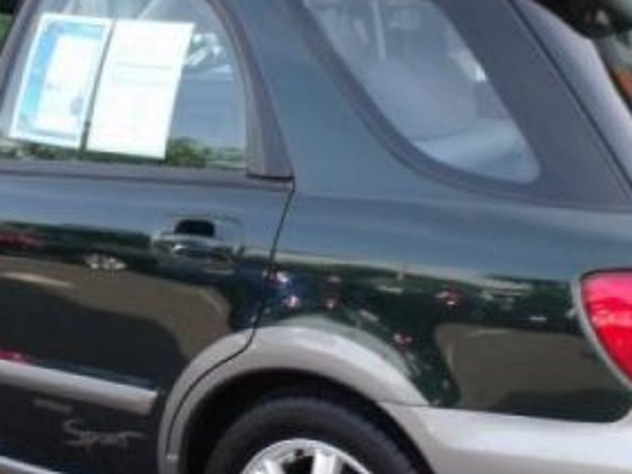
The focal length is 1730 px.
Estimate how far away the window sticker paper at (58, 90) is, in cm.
426.6
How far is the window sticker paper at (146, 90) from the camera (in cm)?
410.5
